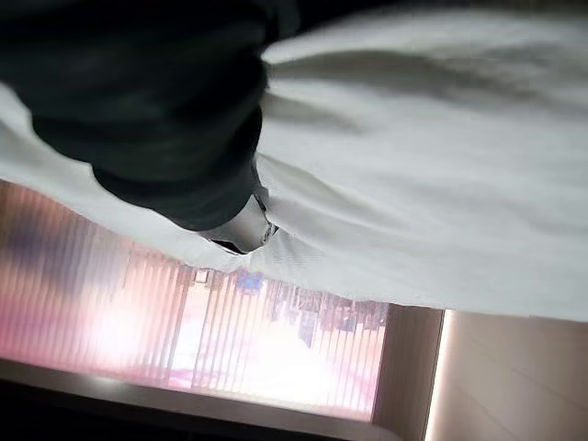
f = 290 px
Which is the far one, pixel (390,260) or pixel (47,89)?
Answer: pixel (390,260)
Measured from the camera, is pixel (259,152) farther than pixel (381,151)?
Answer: yes
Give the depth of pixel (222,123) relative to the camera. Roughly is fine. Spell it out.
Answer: eighty-three millimetres
